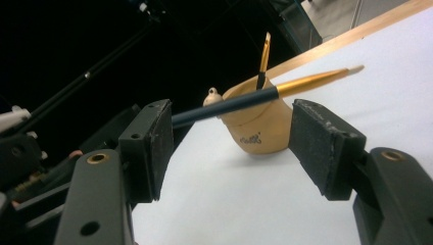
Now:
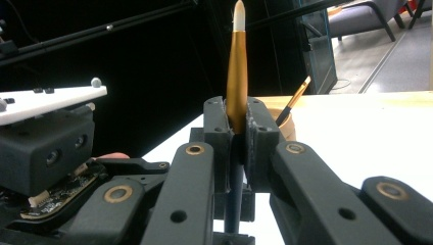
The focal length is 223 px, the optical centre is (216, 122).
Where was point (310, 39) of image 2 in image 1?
[281, 12]
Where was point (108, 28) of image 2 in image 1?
[87, 76]
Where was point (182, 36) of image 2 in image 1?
[158, 56]
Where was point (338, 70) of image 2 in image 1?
[319, 29]
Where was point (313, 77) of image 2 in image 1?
[296, 44]
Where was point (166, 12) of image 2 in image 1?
[135, 41]
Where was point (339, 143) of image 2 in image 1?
[330, 88]
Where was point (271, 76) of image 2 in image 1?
[255, 59]
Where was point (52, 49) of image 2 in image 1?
[43, 115]
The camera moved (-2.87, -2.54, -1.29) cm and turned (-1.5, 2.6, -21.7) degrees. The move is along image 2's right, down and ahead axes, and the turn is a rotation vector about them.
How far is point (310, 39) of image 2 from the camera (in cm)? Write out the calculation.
In image 1: (281, 12)
Lens distortion: small
Without the rotation = (281, 12) rotated by (1.5, -2.6, 21.7) degrees = (308, 37)
Shift in x = 308 − 310 = -2 px, too small to triangulate
Depth ≈ 149.9 cm
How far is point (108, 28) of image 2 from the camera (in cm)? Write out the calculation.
In image 1: (87, 76)
Lens distortion: small
Without the rotation = (87, 76) rotated by (1.5, -2.6, 21.7) degrees = (101, 21)
Shift in x = 101 − 108 = -7 px, too small to triangulate
Depth ≈ 98.1 cm
